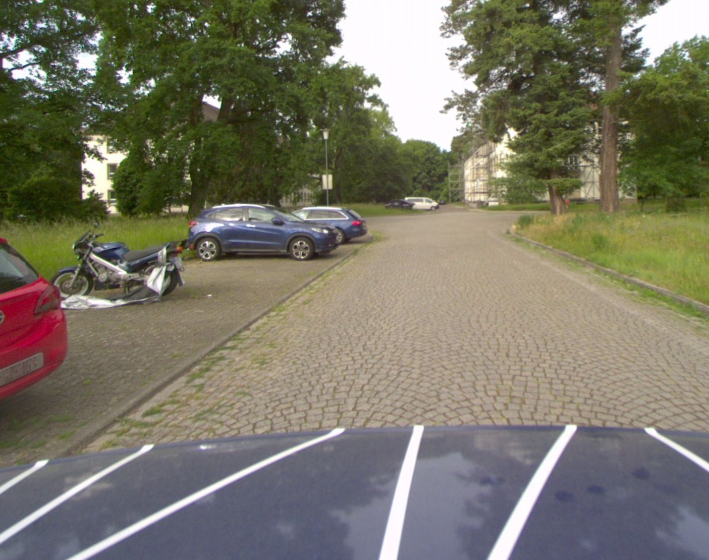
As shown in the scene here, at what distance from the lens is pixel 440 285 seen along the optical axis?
8822mm

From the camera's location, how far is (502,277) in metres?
9.41

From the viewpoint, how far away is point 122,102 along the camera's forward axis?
2258cm

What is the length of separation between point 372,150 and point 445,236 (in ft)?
165

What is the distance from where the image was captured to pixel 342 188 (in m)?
66.5

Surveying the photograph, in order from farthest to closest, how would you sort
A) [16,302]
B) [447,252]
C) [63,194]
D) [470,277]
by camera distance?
1. [63,194]
2. [447,252]
3. [470,277]
4. [16,302]

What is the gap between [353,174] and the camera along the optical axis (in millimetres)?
69142

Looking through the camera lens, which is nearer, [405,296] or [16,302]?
[16,302]

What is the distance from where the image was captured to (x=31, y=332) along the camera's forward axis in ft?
13.2

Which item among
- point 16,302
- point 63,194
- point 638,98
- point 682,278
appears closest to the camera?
point 16,302

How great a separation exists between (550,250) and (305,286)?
8.02 m

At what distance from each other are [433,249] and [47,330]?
12.2 metres

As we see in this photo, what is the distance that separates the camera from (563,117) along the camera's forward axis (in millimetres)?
21631

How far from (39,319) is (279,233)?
351 inches

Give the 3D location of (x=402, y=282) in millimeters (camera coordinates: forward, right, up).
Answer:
(9188, 1025, -39)

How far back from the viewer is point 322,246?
12752 millimetres

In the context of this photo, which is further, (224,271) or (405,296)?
(224,271)

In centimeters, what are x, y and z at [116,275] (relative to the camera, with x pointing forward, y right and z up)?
(809, -378, 14)

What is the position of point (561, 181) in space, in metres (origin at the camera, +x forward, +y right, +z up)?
(21.69, 10.78, 4.98)

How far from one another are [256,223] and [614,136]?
1838 cm

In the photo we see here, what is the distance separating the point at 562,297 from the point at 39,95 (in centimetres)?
2530

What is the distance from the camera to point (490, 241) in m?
17.4

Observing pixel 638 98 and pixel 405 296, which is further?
pixel 638 98
